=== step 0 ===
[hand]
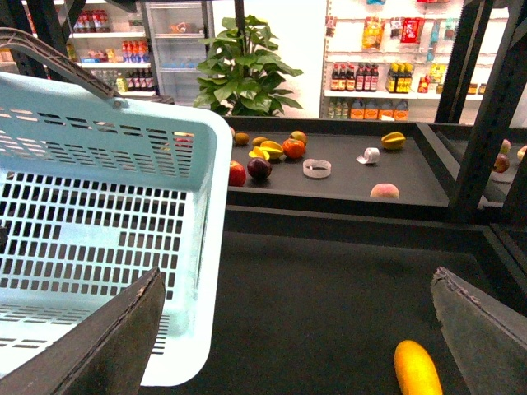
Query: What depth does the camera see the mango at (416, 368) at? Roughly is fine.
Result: Approx. 48 centimeters
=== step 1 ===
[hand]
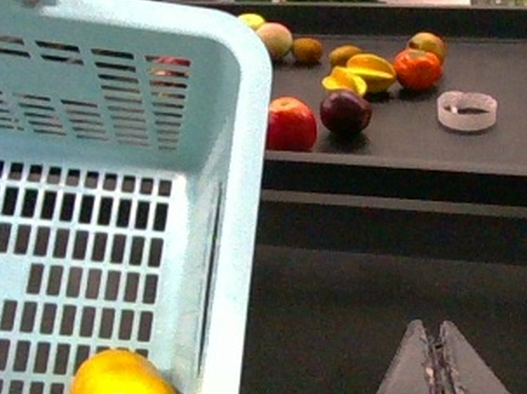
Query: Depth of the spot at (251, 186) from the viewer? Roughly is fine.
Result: Approx. 35 centimeters
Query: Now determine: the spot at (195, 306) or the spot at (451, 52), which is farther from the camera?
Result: The spot at (451, 52)
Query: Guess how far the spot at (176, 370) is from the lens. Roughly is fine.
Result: Approx. 49 centimeters
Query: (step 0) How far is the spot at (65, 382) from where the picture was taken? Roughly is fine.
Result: Approx. 6 centimeters
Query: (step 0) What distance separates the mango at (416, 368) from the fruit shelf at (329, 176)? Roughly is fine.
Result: Approx. 73 centimeters
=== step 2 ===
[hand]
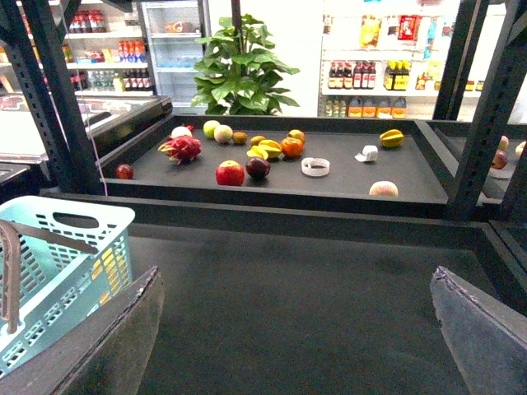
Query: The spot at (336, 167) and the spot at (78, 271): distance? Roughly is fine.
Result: Approx. 92 centimeters
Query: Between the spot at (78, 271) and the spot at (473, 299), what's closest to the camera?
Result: The spot at (473, 299)
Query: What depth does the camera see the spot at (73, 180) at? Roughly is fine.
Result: Approx. 95 centimeters
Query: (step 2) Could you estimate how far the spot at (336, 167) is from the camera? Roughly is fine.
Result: Approx. 119 centimeters
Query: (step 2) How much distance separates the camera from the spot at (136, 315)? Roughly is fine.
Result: Approx. 8 centimeters
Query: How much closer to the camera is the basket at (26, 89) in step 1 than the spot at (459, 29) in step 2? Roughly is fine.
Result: 105 centimeters
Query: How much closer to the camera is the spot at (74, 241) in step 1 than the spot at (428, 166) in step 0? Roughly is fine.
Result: 64 centimeters
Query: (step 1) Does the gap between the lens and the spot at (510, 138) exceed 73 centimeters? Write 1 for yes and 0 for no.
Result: 1
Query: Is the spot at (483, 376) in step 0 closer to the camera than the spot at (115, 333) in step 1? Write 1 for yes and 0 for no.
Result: 1
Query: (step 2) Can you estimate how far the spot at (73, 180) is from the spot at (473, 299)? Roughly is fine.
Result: Approx. 107 centimeters
